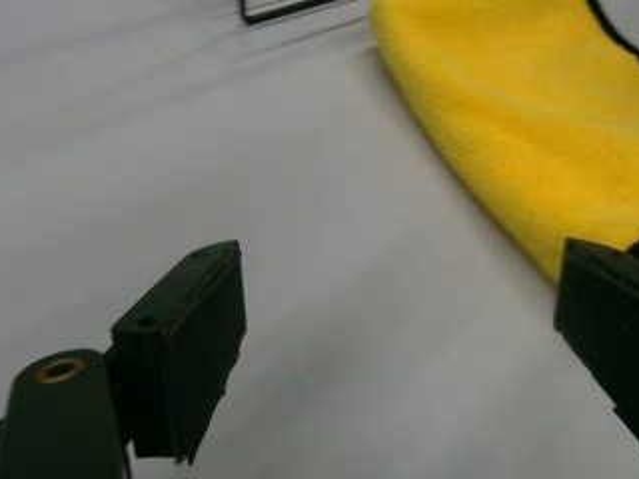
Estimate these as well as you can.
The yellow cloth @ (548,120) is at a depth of 19.7 centimetres.
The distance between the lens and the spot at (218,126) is 20.4 centimetres.
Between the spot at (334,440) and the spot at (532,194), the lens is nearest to the spot at (334,440).
